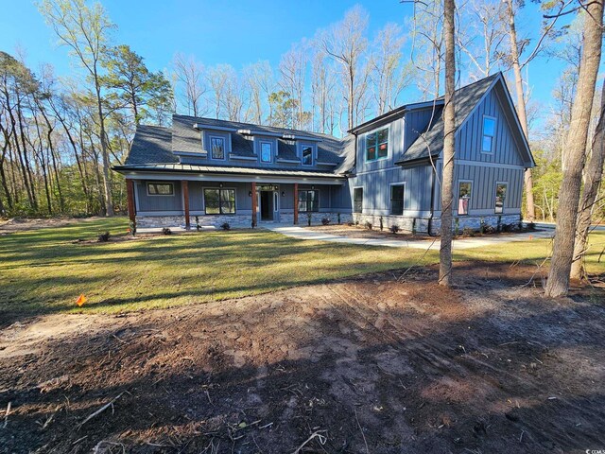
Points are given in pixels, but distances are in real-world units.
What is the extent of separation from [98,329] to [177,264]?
345 cm

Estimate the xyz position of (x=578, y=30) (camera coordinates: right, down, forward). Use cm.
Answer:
(1740, -1239, 1608)

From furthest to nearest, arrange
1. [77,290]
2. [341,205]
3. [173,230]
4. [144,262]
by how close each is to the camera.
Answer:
[341,205]
[173,230]
[144,262]
[77,290]

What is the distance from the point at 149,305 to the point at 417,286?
15.1 feet

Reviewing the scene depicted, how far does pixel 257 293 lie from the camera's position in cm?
448

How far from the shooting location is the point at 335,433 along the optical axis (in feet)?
6.01

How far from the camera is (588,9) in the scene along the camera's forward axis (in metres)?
3.81

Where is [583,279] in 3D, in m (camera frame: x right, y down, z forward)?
(5.38, 1.00, 4.87)

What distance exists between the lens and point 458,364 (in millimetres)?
2598

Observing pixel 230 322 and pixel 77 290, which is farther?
pixel 77 290

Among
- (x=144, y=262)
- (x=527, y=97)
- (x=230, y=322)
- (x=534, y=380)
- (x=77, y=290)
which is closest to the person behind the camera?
(x=534, y=380)

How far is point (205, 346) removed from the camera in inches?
113

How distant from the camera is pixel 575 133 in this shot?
4.07 meters

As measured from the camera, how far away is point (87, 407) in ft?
6.66

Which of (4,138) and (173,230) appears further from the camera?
(4,138)

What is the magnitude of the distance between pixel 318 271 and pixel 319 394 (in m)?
3.60

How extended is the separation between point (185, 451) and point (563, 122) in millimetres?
34204

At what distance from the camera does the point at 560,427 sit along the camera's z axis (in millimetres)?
1873

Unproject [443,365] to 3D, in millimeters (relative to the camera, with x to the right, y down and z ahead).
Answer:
(1431, 1402, 2578)

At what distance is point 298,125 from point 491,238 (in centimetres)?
2366

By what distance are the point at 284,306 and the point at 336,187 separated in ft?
49.6

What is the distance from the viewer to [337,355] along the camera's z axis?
2740 millimetres

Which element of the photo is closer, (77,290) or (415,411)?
(415,411)
